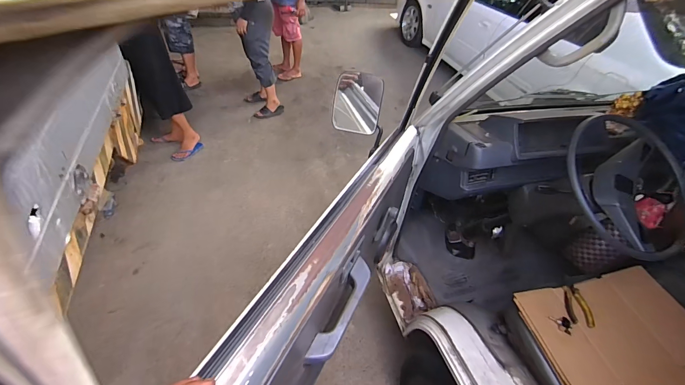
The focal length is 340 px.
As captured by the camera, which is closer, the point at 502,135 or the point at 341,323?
the point at 341,323

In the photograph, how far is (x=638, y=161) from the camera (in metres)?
0.950

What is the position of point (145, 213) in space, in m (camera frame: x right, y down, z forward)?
(-1.248, 0.134, 2.148)

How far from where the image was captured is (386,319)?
174.1 cm

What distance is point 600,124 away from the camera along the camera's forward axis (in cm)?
109.2

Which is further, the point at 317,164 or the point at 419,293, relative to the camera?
the point at 317,164

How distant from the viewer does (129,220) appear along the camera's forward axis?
6.841 feet

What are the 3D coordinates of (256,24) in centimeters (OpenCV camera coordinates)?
(-66.2, -129.1, 261.1)

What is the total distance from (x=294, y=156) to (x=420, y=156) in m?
1.579

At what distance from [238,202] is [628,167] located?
196.8 centimetres

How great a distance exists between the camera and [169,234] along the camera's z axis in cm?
202.3

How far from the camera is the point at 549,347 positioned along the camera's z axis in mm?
852

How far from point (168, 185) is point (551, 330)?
2316mm

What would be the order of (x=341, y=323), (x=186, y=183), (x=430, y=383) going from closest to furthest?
1. (x=341, y=323)
2. (x=430, y=383)
3. (x=186, y=183)

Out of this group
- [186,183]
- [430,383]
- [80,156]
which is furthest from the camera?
[186,183]

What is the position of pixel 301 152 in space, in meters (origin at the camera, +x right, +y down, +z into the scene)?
(-0.324, -0.313, 2.661)

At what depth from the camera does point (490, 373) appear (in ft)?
3.035

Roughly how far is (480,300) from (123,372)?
61.34 inches

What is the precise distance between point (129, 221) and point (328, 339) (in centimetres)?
190.2

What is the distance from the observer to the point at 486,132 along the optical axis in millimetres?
1084

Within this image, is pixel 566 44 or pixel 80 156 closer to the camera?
pixel 566 44

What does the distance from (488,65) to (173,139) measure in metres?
2.408

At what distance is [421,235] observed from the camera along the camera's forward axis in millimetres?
1581
